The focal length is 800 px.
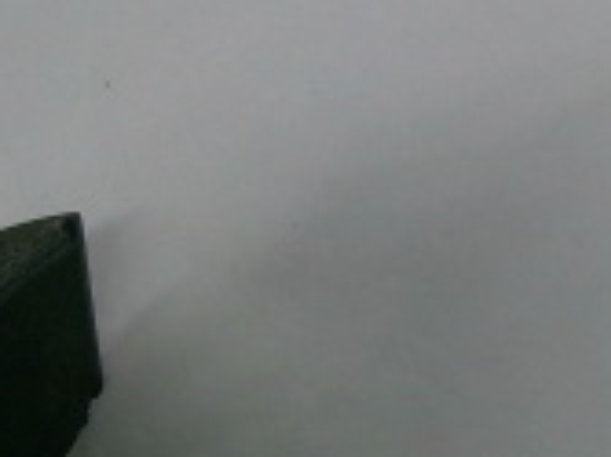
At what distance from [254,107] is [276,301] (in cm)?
3.0

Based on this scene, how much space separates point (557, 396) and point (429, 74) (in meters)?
0.050

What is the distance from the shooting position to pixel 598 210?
0.104 m

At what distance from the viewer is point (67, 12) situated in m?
0.128

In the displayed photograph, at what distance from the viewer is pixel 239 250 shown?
108 millimetres

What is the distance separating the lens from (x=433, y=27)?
119mm

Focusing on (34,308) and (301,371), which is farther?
(301,371)

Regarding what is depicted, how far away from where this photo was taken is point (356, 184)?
110 millimetres

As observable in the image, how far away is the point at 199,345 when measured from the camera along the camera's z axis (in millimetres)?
104

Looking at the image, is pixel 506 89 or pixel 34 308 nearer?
pixel 34 308

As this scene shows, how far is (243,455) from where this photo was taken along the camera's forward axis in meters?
0.098

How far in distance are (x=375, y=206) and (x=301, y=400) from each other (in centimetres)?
2.8

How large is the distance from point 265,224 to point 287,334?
0.016 meters

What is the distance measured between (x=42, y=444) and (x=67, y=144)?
0.171 ft

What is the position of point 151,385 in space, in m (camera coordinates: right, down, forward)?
(-0.019, 0.019, 0.103)

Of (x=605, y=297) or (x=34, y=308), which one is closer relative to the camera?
(x=34, y=308)

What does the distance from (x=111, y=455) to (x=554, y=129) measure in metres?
0.072

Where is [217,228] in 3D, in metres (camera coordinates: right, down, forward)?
(-0.011, 0.000, 0.110)

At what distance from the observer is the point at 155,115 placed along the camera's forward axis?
4.66 inches

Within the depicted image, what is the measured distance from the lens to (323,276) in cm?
10.6

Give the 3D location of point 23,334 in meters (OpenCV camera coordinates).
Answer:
(-0.024, 0.009, 0.074)
